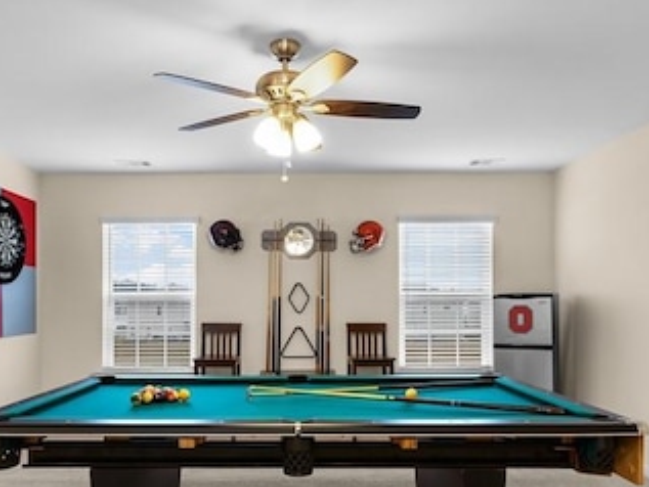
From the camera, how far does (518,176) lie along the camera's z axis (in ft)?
18.2

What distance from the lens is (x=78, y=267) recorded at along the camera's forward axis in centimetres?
517

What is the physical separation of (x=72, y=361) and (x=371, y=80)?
388cm

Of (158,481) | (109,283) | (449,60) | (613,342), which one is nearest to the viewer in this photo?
(158,481)

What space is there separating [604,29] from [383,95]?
3.85ft

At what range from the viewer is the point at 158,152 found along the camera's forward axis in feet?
15.0

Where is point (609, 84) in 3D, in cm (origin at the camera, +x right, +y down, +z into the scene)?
(164, -89, 341)

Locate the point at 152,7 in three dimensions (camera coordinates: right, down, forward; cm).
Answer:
(-75, -99, 240)

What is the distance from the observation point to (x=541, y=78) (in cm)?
329

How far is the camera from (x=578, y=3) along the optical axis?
251cm

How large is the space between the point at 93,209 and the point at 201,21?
330cm

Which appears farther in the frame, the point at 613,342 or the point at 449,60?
the point at 613,342

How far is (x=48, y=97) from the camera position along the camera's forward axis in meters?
3.36

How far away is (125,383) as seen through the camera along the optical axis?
2887mm

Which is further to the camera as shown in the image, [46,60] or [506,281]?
[506,281]

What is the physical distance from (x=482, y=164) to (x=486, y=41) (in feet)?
8.09

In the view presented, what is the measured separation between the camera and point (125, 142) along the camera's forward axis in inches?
168

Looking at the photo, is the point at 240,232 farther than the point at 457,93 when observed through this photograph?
Yes

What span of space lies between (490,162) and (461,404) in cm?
331

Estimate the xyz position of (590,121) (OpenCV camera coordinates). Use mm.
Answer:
(1846, -819, 4059)

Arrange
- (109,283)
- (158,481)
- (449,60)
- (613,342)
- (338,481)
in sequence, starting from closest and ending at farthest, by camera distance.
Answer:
1. (158,481)
2. (449,60)
3. (338,481)
4. (613,342)
5. (109,283)

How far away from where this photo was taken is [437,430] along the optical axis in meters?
1.73

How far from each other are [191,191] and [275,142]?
112 inches
